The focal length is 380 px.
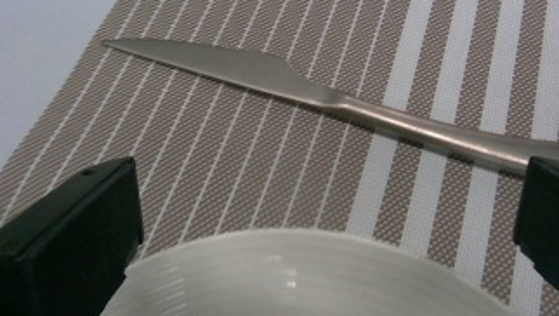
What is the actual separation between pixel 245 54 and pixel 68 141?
0.092 m

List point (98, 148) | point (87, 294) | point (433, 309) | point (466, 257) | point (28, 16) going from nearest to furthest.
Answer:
point (87, 294)
point (433, 309)
point (466, 257)
point (98, 148)
point (28, 16)

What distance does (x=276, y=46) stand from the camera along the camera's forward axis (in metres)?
0.188

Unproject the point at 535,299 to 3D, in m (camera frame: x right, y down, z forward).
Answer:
(0.099, 0.054, 0.143)

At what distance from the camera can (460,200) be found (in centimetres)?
15.7

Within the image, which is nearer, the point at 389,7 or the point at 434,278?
the point at 434,278

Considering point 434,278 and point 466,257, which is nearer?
point 434,278

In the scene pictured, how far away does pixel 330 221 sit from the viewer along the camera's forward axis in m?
0.157

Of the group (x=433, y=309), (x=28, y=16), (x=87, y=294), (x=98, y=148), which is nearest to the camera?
(x=87, y=294)

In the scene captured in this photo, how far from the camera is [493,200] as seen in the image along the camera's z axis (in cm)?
15.6

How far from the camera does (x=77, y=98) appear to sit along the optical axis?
0.603 ft

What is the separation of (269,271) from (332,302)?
0.86 inches

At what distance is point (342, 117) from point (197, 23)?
0.299 ft

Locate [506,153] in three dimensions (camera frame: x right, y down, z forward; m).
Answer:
(0.097, -0.002, 0.158)

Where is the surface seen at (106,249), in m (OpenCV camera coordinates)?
(-0.034, 0.018, 0.075)

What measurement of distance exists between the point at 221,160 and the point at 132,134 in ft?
0.144

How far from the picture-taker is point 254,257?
0.401 feet

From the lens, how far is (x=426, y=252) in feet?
0.495

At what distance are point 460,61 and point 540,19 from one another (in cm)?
5.2

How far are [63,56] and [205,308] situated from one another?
14.9 centimetres

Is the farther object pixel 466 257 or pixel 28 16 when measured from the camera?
pixel 28 16

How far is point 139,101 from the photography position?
18.2cm

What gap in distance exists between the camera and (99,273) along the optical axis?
0.240ft
